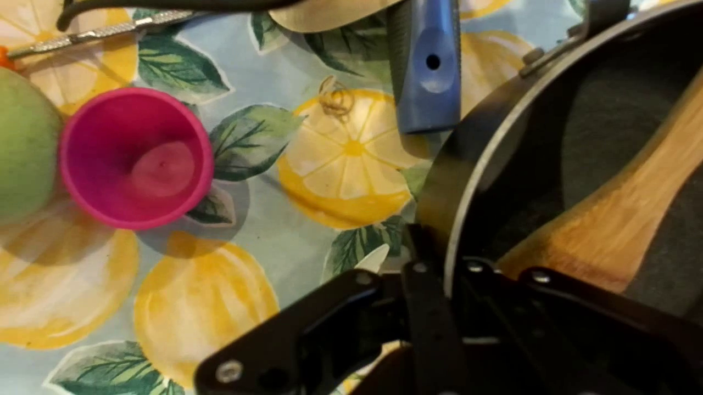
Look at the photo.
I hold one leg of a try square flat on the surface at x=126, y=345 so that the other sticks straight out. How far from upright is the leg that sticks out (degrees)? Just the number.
0
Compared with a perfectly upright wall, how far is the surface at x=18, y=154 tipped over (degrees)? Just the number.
30
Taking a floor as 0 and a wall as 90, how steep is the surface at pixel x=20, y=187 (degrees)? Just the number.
73
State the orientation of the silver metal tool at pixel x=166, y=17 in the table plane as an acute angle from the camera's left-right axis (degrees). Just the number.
18
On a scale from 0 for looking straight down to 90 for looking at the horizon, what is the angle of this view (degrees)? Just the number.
6
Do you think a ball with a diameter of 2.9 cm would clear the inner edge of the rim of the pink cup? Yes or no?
Yes.
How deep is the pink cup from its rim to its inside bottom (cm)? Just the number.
3.2
